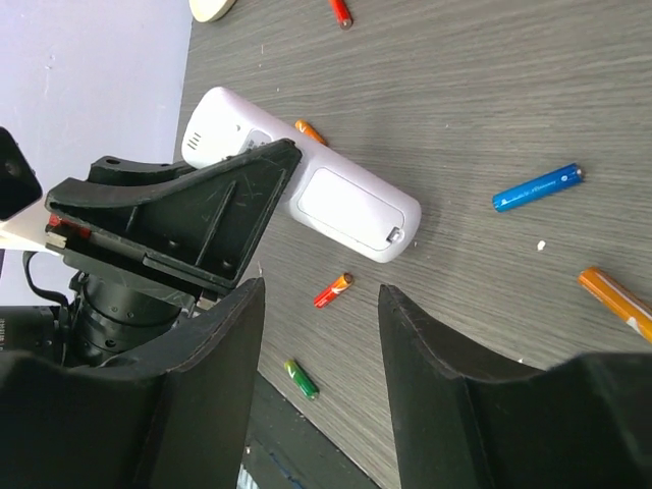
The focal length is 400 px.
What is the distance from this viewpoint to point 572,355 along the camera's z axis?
19.0 cm

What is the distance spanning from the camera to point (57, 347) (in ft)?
0.733

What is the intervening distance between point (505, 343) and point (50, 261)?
681mm

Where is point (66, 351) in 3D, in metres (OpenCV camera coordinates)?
(-0.155, 0.064, 0.234)

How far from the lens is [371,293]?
293mm

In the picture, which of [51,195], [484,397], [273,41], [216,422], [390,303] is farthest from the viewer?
[273,41]

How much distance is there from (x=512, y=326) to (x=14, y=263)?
696 millimetres

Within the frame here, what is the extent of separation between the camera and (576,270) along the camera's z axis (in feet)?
0.627

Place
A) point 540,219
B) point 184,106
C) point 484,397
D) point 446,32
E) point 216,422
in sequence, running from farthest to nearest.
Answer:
point 184,106
point 446,32
point 540,219
point 216,422
point 484,397

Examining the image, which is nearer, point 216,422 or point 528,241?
point 216,422

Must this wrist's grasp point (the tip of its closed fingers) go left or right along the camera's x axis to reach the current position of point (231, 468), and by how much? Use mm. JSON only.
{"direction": "left", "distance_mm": 22}

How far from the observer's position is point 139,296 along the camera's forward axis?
0.220 m

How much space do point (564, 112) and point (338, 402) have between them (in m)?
0.249

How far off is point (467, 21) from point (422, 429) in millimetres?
247

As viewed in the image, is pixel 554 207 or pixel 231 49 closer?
pixel 554 207

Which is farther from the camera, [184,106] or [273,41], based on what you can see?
[184,106]

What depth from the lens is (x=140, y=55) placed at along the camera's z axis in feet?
2.045

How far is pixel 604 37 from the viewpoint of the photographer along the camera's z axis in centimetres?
18.7

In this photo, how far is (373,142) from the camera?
299 mm

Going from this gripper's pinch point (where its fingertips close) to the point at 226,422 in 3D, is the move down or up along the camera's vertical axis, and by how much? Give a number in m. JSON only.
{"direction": "down", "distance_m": 0.025}

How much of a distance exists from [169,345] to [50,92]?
65.3 centimetres

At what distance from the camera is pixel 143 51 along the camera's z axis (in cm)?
62.5

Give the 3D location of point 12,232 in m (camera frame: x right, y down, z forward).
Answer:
(-0.150, -0.005, 0.189)

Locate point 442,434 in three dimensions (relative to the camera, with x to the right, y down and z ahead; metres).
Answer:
(0.020, 0.033, 0.068)

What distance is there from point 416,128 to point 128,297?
8.14 inches

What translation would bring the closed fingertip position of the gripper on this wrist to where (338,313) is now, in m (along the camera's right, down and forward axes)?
(0.012, 0.037, 0.169)

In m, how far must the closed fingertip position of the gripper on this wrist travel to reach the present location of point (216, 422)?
0.069
